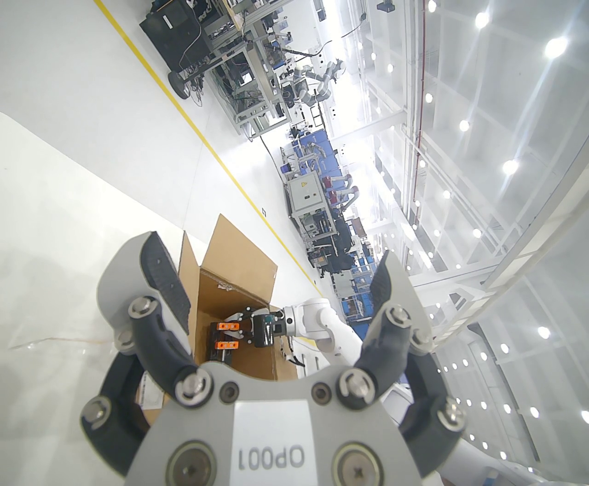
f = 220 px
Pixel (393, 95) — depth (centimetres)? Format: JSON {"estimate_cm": 580}
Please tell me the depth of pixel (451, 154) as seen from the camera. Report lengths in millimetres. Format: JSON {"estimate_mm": 4612}
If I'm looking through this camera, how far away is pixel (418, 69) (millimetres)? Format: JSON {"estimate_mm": 4728}
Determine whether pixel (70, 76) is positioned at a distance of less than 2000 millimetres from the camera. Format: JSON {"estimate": true}
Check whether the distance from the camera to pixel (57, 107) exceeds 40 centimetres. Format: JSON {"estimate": true}
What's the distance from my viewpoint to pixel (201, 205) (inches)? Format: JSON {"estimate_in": 75}
